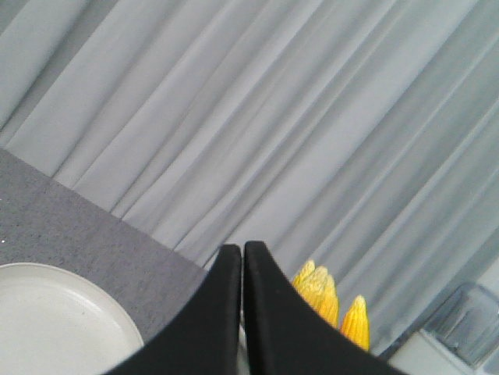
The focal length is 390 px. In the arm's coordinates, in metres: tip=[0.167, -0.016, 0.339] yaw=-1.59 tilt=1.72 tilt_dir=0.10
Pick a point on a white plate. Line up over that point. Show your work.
White plate: at (63, 326)
Where the gripper would land: below the picture
Gap right in the picture: about -0.027 m
Gap up in the picture: about 0.286 m
Picture right, in the arm's axes = (cos(yaw), sin(yaw)) = (cos(-1.59), sin(-1.59)) = (-0.019, -1.000)
Picture up, in the arm's axes = (-sin(yaw), cos(yaw)) = (1.000, -0.019)
Move = gap right * picture right + gap up * picture up = -0.027 * (-0.019, -1.000) + 0.286 * (1.000, -0.019) = (0.287, 0.022) m
Target = tip + move = (0.167, -0.016) + (0.287, 0.022) = (0.454, 0.006) m
Length of the move = sqrt(0.287^2 + 0.022^2) = 0.288 m
Lined up to begin with (within 0.02 m)? 0.288 >= 0.02, so no
